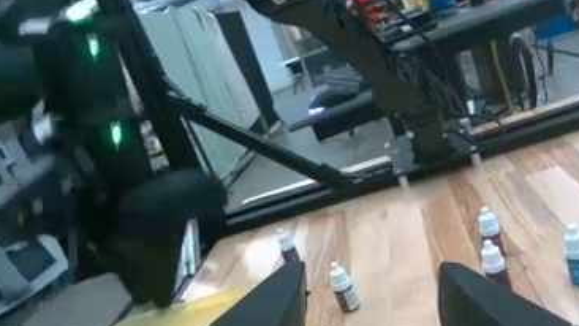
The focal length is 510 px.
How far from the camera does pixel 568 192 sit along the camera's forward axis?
0.549m

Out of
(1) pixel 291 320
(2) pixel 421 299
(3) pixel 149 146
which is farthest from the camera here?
(2) pixel 421 299

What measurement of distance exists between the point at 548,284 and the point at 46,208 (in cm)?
38.2

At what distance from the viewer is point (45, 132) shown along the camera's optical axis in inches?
13.05

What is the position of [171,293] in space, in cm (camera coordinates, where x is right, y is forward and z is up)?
(-8.7, 38.1, -9.7)

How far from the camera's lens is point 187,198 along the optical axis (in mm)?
330

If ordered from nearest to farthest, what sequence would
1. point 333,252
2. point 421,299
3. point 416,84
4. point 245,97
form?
point 421,299, point 333,252, point 416,84, point 245,97

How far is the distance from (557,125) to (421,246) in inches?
12.35

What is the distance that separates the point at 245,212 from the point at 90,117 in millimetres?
522

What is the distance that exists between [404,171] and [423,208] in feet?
0.313

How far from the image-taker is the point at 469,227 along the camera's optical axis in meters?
0.554

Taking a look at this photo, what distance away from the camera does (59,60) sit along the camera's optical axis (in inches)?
12.74

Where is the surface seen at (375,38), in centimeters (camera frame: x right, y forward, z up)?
(10.2, 60.6, 14.5)

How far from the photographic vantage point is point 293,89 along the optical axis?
12.678 feet

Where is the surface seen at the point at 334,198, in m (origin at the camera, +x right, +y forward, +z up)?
(0.070, 0.778, -0.055)

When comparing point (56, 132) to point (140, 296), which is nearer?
point (56, 132)

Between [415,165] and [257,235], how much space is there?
0.840 feet

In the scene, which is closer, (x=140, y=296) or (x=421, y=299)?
(x=140, y=296)

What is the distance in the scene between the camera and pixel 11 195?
311 mm

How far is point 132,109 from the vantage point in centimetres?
35.3

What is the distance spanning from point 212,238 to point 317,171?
19.3cm

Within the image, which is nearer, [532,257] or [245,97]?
[532,257]

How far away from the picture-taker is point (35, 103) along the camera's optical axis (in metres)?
0.325
